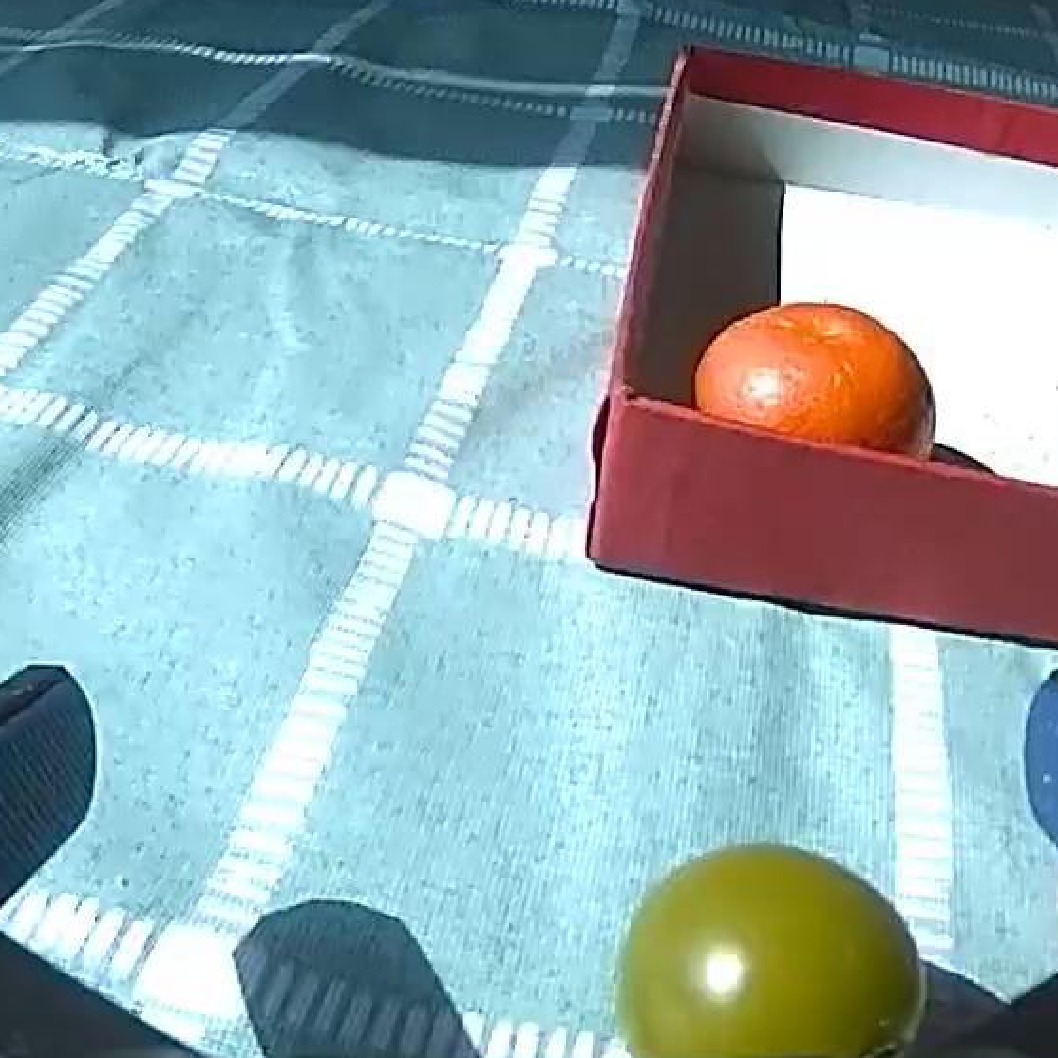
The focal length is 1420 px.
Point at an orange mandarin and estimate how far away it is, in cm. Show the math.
Position in the image: (815, 377)
Edges: (699, 357), (929, 388)
Size in pixels = sqrt((929 - 699)^2 + (388 - 357)^2) = 232 px
Physical size: about 4.1 cm
Distance = focal length * physical size / size in pixels = 1420 * 4.1 / 232 = 25.1 cm
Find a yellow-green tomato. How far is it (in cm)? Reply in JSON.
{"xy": [770, 958], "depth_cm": 13.6}
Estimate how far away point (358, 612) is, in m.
0.218
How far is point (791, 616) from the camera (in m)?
0.232
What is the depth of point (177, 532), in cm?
22.8
